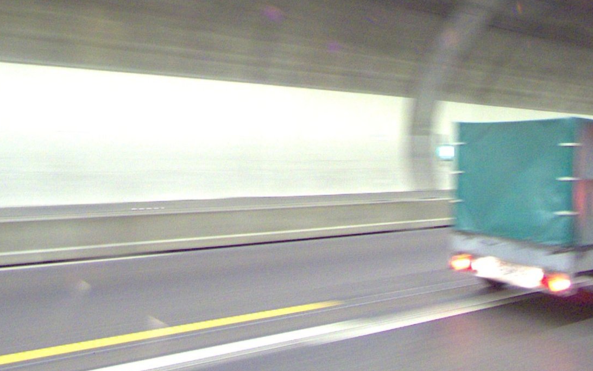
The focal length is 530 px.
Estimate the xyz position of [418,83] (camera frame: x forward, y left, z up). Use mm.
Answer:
(18022, -3951, 3256)

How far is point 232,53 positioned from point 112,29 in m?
3.18

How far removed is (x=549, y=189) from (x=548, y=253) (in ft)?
1.65

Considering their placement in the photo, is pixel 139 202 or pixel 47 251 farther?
pixel 139 202

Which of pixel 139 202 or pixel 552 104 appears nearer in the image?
pixel 139 202

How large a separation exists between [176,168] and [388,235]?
30.6 ft

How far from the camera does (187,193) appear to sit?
13.2 meters

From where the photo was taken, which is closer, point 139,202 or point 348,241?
point 348,241

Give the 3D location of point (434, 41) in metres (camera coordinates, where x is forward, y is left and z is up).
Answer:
(17.08, -4.25, 4.33)

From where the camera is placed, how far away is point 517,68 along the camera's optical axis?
66.8 ft

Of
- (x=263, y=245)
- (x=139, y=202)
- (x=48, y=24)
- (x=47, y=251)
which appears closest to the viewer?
(x=47, y=251)

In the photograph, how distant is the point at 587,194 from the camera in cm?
510

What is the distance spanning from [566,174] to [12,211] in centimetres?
1009

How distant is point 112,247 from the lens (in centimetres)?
693

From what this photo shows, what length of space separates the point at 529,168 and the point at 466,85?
51.5 ft

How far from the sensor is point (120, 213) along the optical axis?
11731 mm

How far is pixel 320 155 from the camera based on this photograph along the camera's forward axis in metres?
16.1

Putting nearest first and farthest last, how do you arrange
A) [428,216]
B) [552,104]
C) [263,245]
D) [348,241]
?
[428,216] < [263,245] < [348,241] < [552,104]

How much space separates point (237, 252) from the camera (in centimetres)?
807

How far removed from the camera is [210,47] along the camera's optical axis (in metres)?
13.0

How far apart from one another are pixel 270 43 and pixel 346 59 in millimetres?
2801

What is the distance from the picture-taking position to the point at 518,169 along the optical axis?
174 inches

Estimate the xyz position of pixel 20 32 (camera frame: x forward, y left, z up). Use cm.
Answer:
(1032, 569, 302)
